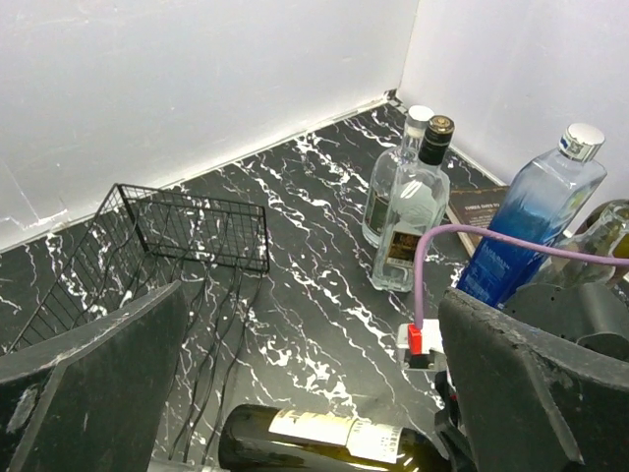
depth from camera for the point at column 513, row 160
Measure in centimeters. Approximately 81.7 centimeters.
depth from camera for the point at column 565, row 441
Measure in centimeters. Approximately 7.2 centimeters.
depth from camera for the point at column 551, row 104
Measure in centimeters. Approximately 70.8 centimeters.
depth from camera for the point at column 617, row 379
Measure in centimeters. Approximately 6.7 centimeters.
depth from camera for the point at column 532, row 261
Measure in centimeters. Approximately 49.4 centimeters.
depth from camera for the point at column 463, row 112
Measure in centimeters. Approximately 87.3 centimeters.
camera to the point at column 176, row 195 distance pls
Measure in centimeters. Approximately 71.9 centimeters.
